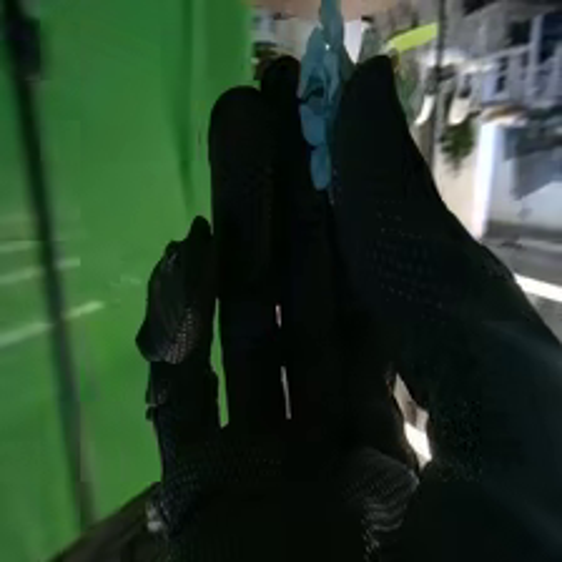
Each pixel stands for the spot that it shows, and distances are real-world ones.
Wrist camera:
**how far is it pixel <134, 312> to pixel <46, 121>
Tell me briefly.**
Pixel <134, 312> and pixel <46, 121> sit about 0.486 meters from each other.

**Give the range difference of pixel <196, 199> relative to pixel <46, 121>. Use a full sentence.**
The offset in depth of pixel <196, 199> relative to pixel <46, 121> is 0.417 meters.

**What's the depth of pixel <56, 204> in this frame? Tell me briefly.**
Pixel <56, 204> sits 0.963 meters from the camera.

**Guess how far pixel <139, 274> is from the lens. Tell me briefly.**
Judging by eye, pixel <139, 274> is 1.194 meters from the camera.

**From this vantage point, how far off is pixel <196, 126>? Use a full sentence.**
From the viewpoint of this photo, pixel <196, 126> is 1.278 meters away.

